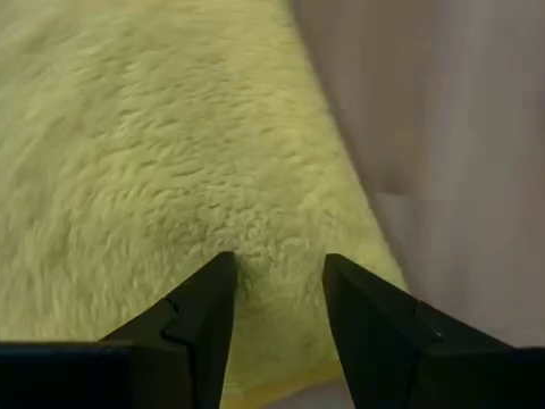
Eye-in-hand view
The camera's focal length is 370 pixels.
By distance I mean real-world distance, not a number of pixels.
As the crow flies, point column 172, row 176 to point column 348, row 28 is 3.0 inches.
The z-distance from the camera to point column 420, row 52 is 5.2 inches.
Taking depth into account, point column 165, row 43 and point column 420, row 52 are 3.4 inches apart.
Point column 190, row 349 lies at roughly 2.2 inches from the camera.
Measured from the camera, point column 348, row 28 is 4.9 inches away.
